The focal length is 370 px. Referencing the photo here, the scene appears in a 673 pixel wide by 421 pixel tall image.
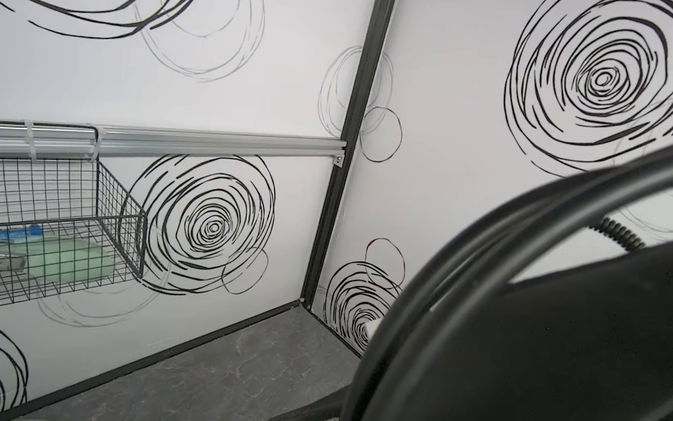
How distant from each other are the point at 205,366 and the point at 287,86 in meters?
0.545

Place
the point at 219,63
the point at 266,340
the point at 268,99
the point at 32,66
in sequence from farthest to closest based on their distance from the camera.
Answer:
the point at 266,340, the point at 268,99, the point at 219,63, the point at 32,66

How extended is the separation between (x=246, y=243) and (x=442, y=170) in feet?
1.474

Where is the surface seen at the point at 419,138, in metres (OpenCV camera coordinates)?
(0.177, -0.139, 0.798)

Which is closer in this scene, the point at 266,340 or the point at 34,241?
the point at 34,241

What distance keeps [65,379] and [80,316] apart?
119 mm

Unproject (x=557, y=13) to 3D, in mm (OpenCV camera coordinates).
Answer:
(357, -294, 614)

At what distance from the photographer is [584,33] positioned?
0.589 metres

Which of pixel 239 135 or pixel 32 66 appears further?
pixel 239 135

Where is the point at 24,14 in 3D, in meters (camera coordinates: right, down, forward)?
(-0.350, -0.204, 0.453)

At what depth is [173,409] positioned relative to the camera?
64.5cm

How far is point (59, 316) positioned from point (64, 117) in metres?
0.311

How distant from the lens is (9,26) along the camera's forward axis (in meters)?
0.448

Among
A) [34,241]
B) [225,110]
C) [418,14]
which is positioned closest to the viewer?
[34,241]

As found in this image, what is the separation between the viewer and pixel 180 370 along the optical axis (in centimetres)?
72.2

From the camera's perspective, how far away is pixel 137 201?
2.083ft

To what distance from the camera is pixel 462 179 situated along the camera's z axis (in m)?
0.739

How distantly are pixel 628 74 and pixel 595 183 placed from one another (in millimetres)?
649

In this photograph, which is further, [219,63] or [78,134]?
[219,63]

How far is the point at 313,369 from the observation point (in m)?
0.811

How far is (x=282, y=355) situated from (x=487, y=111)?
637 mm

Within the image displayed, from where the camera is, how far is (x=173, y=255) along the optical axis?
0.722 metres

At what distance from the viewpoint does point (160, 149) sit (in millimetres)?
600
